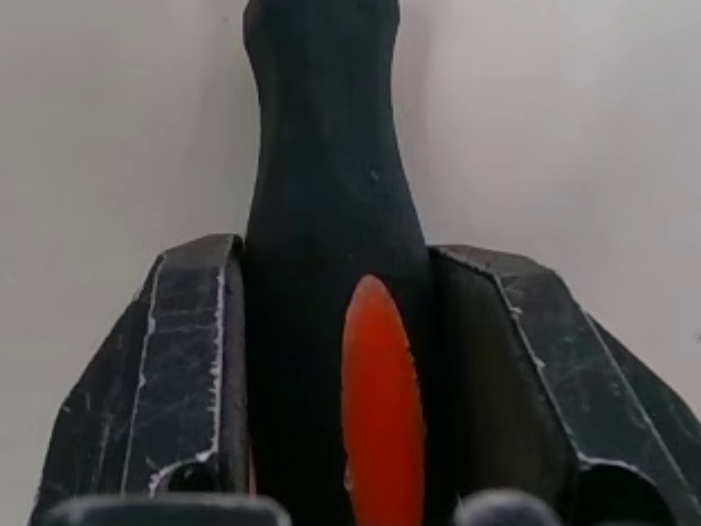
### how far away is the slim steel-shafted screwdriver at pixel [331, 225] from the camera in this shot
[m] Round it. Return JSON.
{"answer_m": 0.09}

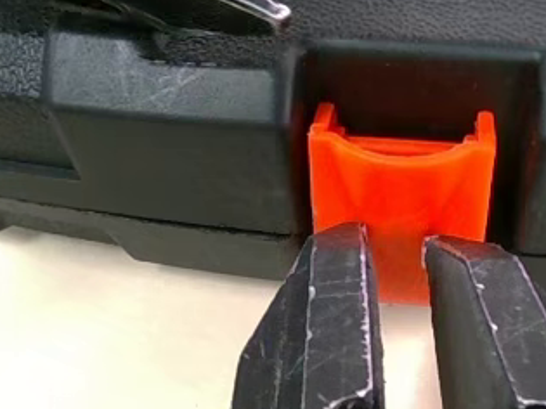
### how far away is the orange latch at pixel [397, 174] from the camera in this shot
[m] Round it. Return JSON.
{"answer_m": 0.10}

